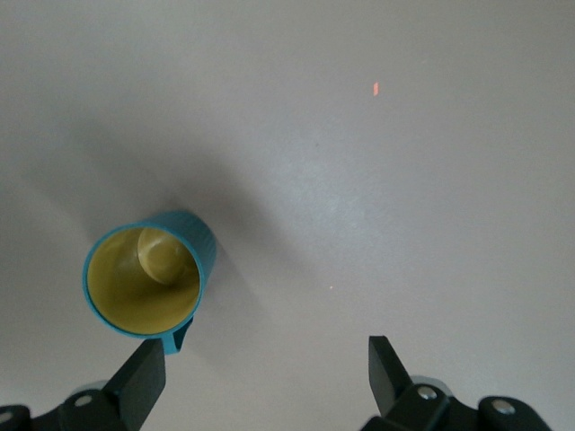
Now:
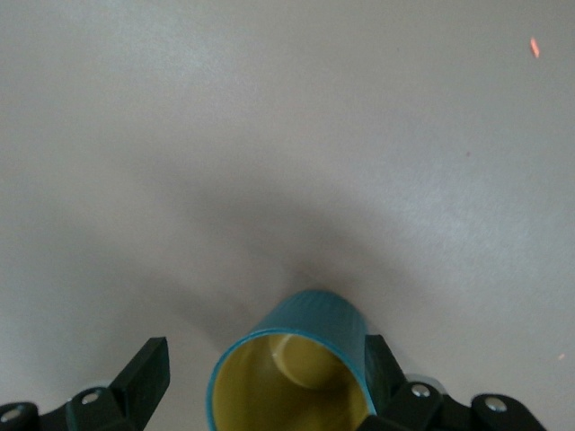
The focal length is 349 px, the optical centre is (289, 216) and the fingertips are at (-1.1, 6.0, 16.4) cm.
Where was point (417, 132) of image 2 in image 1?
[288, 118]
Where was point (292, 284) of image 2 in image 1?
[167, 204]
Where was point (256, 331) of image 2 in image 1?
[135, 223]
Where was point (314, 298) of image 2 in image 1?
[182, 215]
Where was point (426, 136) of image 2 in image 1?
[293, 123]
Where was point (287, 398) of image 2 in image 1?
[141, 286]
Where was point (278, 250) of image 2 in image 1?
[163, 175]
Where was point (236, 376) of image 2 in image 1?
[107, 259]
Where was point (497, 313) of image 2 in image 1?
[303, 255]
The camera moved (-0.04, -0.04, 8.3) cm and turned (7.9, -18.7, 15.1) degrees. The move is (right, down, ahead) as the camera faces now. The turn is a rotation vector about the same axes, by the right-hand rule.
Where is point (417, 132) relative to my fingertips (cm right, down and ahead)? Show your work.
Match in image 1: (288, 118)
Lens distortion: small
With the camera's turn undone = (288, 118) rotated by (-7.9, 18.7, -15.1) degrees = (383, 154)
Disparity in x = 383 - 417 = -34 px
Pixels from centre = 383 - 289 = 94 px
Depth = (focal length * move right - pixels from centre * move ahead) / disparity = (349 * (-0.04) - 94 * 8.3) / (-34) = (-13.96 - 780.2) / (-34) = -794.16 / (-34) = 23.4 cm
Right of the camera = (x - centre x) * depth / focal length = (417 - 289) * 23.4 / 349 = 8.6 cm
Down from the camera = (y - centre y) * depth / focal length = (132 - 216) * 23.4 / 349 = -5.6 cm
Offset = (right, down, depth) - fingertips = (8.6, -5.6, 23.4) - (-1.1, 6.0, 16.4) = (9.7, -11.6, 7.0) cm
Between the fingers? no
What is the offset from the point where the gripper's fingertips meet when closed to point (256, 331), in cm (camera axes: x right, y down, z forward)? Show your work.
Match in image 1: (135, 223)
Lens distortion: small
With the camera's turn undone = (135, 223) rotated by (-7.9, 18.7, -15.1) degrees = (268, 292)
Disparity in y = 292 - 331 = -39 px
Pixels from centre = 292 - 216 = 76 px
Depth = (focal length * move down - pixels from centre * move ahead) / disparity = (349 * (-0.04) - 76 * 8.3) / (-39) = (-13.96 - 630.8) / (-39) = -644.76 / (-39) = 16.5 cm
Right of the camera = (x - centre x) * depth / focal length = (256 - 289) * 16.5 / 349 = -1.6 cm
Down from the camera = (y - centre y) * depth / focal length = (331 - 216) * 16.5 / 349 = 5.4 cm
Offset = (right, down, depth) - fingertips = (-1.6, 5.4, 16.5) - (-1.1, 6.0, 16.4) = (-0.5, -0.6, 0.1) cm
Between the fingers? yes
